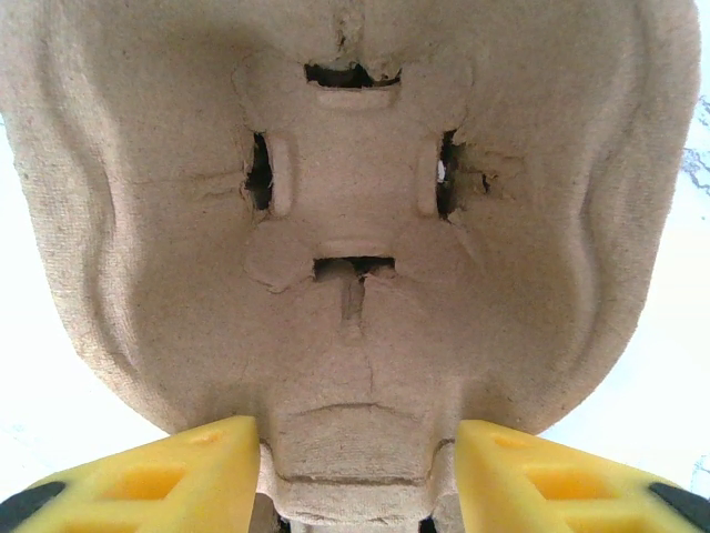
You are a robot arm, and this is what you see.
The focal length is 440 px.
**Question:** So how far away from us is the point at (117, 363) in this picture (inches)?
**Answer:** 3.2in, roughly.

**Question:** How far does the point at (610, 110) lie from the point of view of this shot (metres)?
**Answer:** The camera is 0.071m from the point at (610, 110).

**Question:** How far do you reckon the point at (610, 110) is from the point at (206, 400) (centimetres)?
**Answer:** Roughly 9.0cm.

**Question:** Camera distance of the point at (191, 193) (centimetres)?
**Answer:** Approximately 8.7cm.

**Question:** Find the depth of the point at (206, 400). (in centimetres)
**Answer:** 8.8cm from the camera.

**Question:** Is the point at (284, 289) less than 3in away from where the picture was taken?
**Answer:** No.

